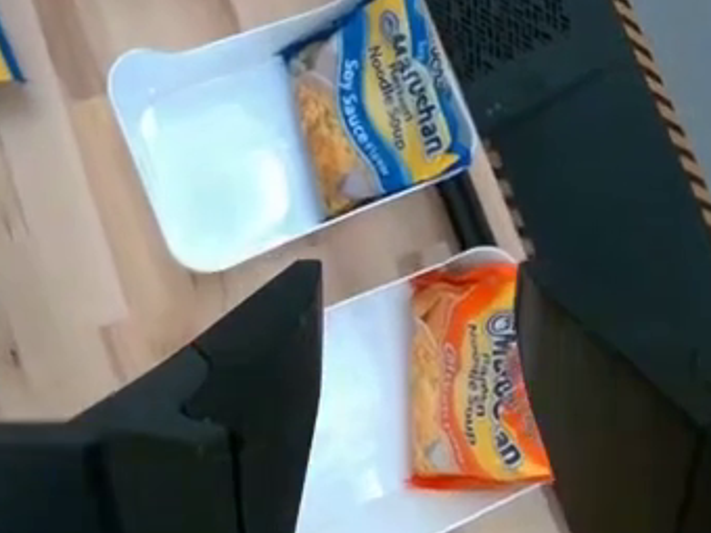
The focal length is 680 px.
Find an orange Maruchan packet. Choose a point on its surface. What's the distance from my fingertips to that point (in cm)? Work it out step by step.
Where the fingertips would meet: pixel (424, 291), depth ≈ 10.9 cm
Orange Maruchan packet: pixel (477, 450), depth ≈ 37.6 cm
Ahead = object depth − fingertip depth = 37.6 − 10.9 = 26.7 cm
Right of the fingertips ≈ 5.6 cm
Down from the fingertips ≈ 13.5 cm
Straight-line distance = √(ahead² + right² + down²) = √(26.7² + 5.6² + 13.5²) = 30.4 cm
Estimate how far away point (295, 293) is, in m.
0.090
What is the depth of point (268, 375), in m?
0.069
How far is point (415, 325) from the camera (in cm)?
44.6
